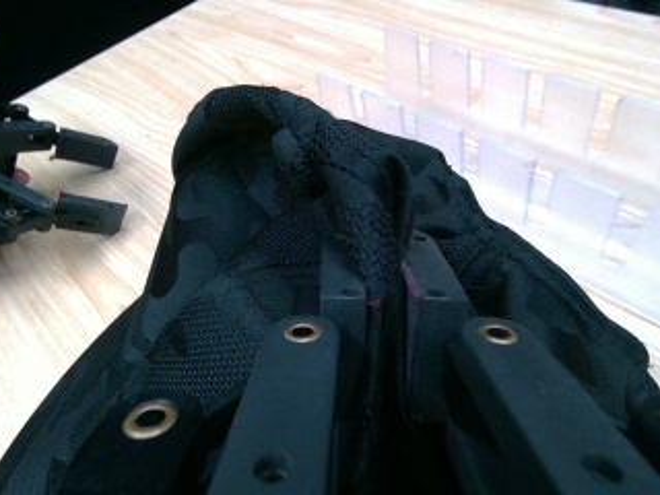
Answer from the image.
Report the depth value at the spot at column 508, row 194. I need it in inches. 8.8 in
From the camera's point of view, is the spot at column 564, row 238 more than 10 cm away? yes
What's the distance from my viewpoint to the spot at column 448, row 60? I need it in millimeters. 275 mm
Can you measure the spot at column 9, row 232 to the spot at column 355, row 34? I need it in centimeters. 33.8 cm
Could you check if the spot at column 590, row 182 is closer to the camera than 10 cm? no
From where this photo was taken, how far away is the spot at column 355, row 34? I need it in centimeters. 43.4 cm
